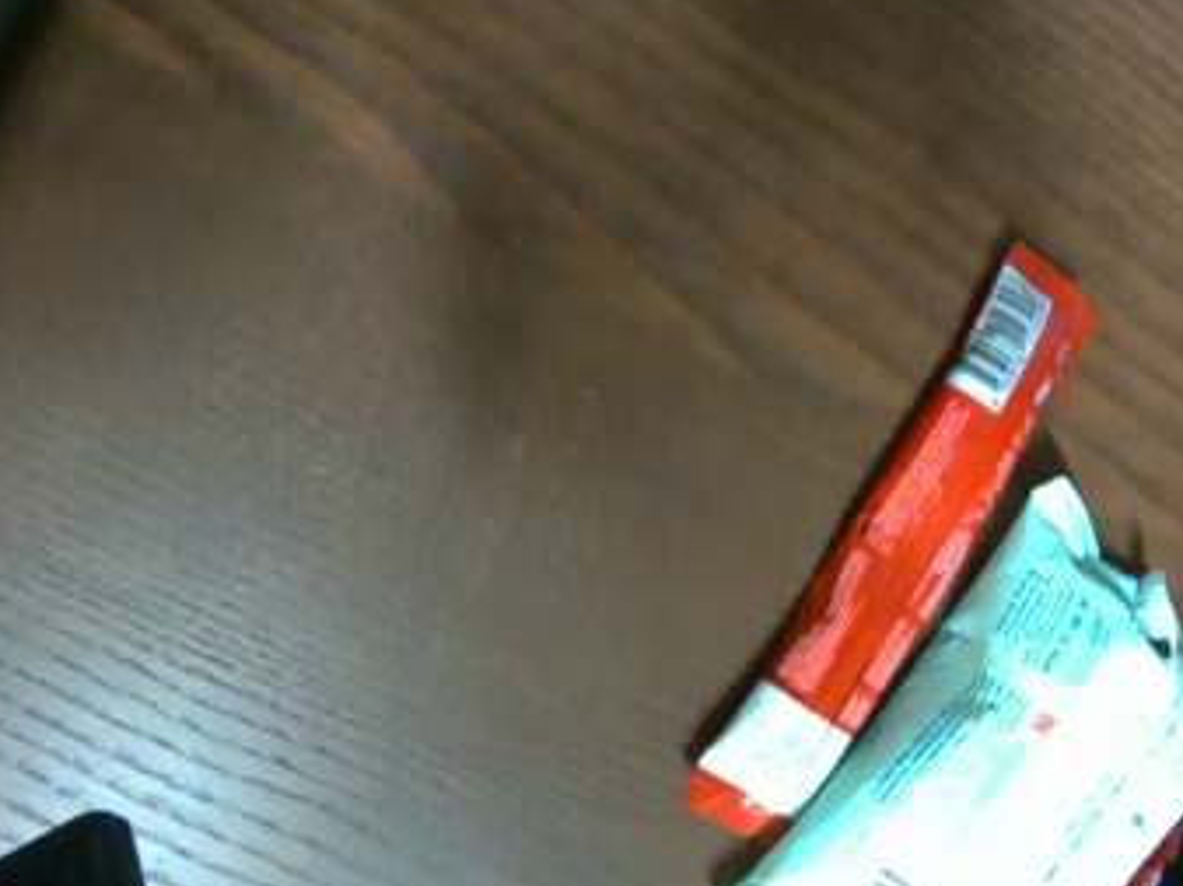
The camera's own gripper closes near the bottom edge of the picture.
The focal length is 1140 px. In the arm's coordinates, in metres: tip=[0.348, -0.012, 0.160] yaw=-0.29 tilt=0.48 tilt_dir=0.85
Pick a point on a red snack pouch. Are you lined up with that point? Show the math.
Red snack pouch: pixel (894, 565)
Spot straight below the gripper: (478, 610)
Gap right in the picture ≈ 0.096 m
Gap up in the picture ≈ 0.010 m
Picture right, in the arm's axes = (cos(yaw), sin(yaw)) = (cos(-0.29), sin(-0.29)) = (0.958, -0.286)
Picture up, in the arm's axes = (-sin(yaw), cos(yaw)) = (0.286, 0.958)
Move = gap right × picture right + gap up × picture up = 0.096 × (0.958, -0.286) + 0.010 × (0.286, 0.958) = (0.095, -0.018) m
New position = tip + move = (0.348, -0.012) + (0.095, -0.018) = (0.443, -0.030) m
Distance to move = √(0.095² + (-0.018)²) = 0.097 m
Lined up (within 0.02 m)? 0.097 ≥ 0.02, so no
